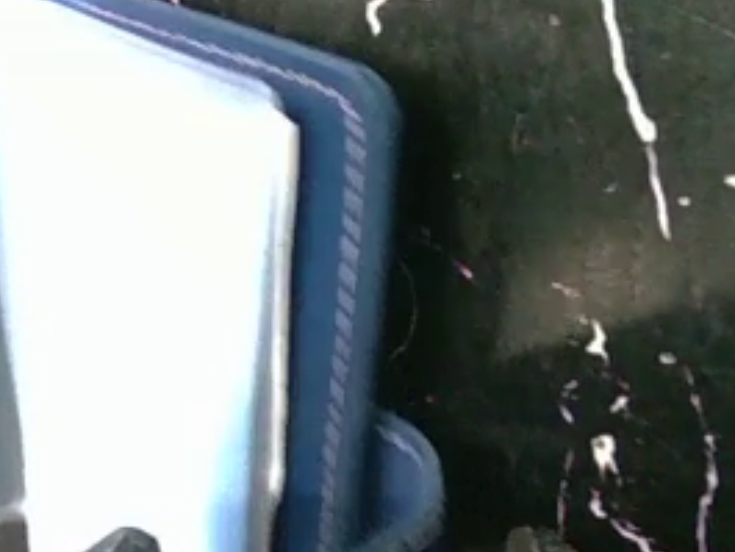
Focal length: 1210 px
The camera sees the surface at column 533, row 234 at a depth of 0.138 metres.
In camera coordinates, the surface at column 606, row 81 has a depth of 0.128 metres.
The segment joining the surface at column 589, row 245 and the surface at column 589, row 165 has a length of 0.009 metres.
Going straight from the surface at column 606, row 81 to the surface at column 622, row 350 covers 0.029 metres.
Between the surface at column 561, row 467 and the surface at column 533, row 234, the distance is 0.028 metres.
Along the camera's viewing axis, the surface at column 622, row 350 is 0.134 metres out.
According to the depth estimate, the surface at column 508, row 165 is 0.138 metres from the camera.
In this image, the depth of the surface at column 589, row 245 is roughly 0.133 metres.
